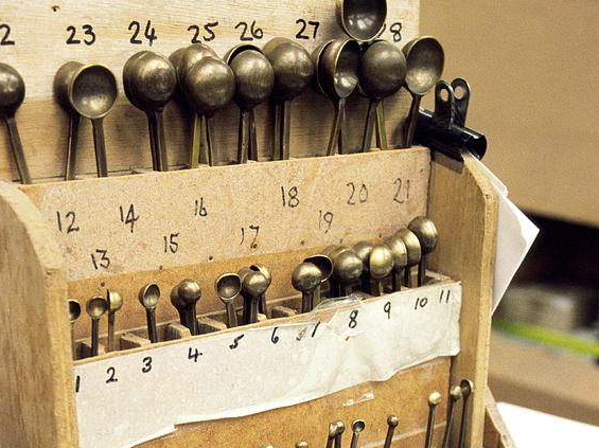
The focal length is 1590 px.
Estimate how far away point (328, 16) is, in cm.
108.2
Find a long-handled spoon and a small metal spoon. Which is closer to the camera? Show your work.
Long-handled spoon: at (3, 105), depth ≈ 94.8 cm
Small metal spoon: at (286, 87), depth ≈ 104.3 cm
Comparison: 94.8 < 104.3
Closer to the camera: long-handled spoon
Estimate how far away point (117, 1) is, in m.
0.990
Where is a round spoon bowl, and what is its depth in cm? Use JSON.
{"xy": [362, 7], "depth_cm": 108.3}
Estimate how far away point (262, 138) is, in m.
1.081
